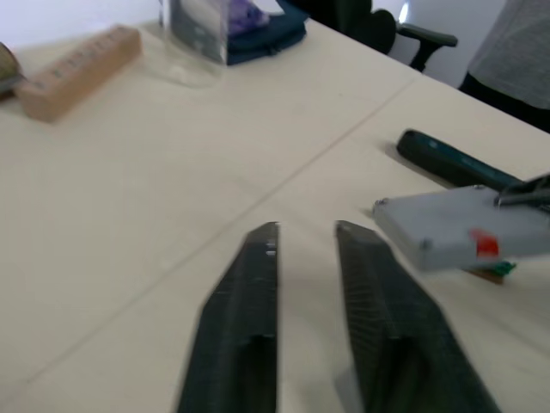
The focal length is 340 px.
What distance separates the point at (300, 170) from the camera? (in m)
0.376 m

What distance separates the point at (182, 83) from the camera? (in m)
0.448 m

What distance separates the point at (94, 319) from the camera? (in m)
0.226 m

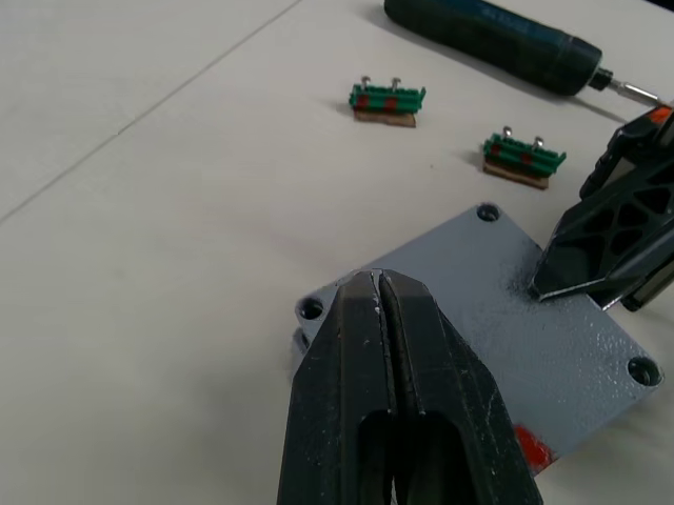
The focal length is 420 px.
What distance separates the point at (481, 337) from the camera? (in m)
0.113 m

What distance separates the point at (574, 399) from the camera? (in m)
0.105 m

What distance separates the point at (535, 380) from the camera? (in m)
0.107 m

